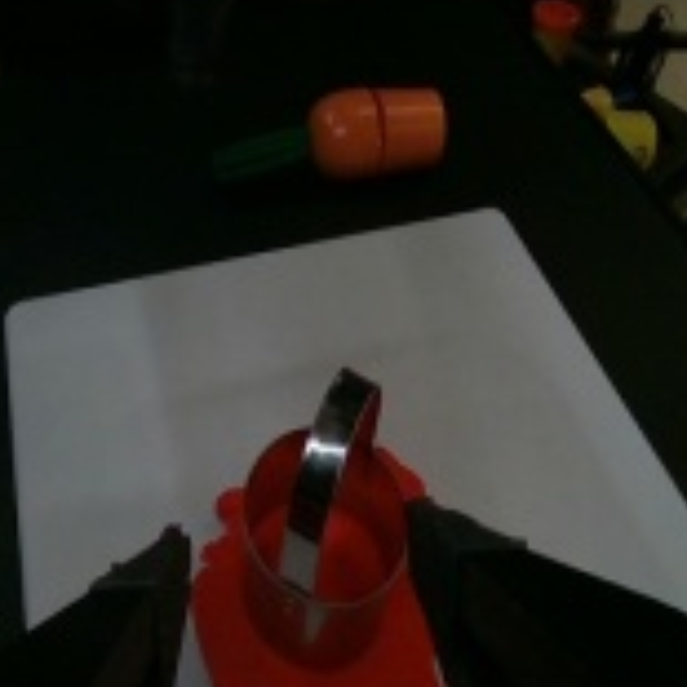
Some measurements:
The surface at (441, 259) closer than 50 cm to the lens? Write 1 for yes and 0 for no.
1
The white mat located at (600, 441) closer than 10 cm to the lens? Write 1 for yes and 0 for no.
0
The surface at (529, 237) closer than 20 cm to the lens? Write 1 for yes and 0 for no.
0
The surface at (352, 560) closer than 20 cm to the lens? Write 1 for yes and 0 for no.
0
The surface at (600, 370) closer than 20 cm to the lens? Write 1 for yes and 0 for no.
0
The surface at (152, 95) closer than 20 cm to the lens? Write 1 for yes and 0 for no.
0
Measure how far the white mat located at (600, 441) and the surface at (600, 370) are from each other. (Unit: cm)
3.5
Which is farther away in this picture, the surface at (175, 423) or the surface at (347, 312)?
surface at (347, 312)
